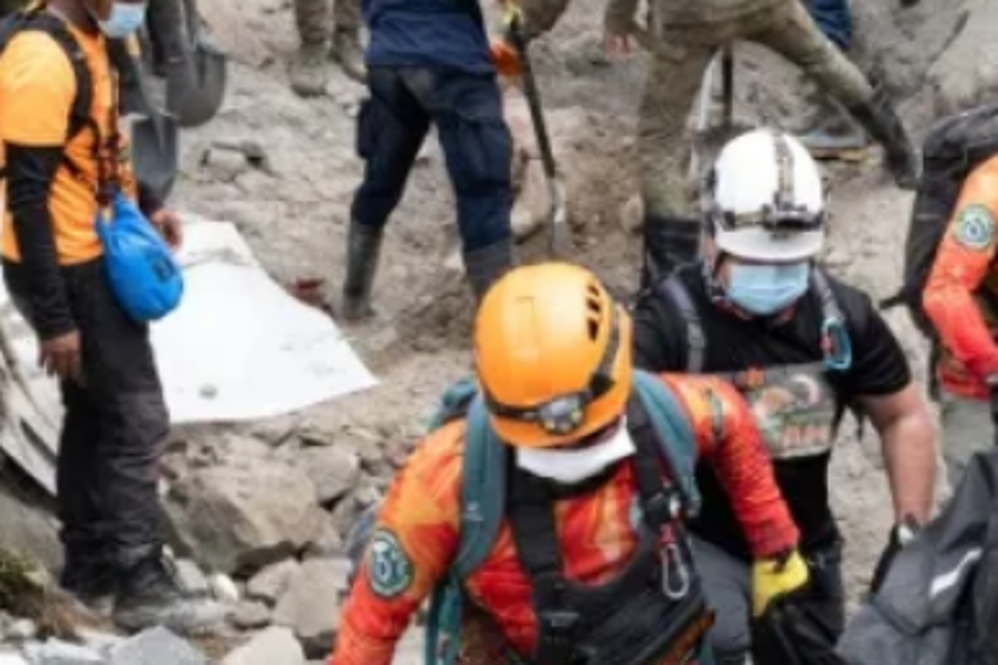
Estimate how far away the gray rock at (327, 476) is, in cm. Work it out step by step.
Opposite edges: (331, 444), (331, 509)
Physical size ≈ 23.8 cm
Size in the image = 509 - 444 = 65 px
Focal length ≈ 2880 px
Depth = focal length · physical size / size in the image = 2880 · 23.8 / 65 = 1054.5 cm
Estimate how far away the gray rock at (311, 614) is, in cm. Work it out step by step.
Opposite edges: (330, 556), (307, 659)
Physical size ≈ 35.0 cm
Size in the image = √((330 - 307)² + (659 - 556)²) = 106 px
Depth = focal length · physical size / size in the image = 2880 · 35.0 / 106 = 950.9 cm
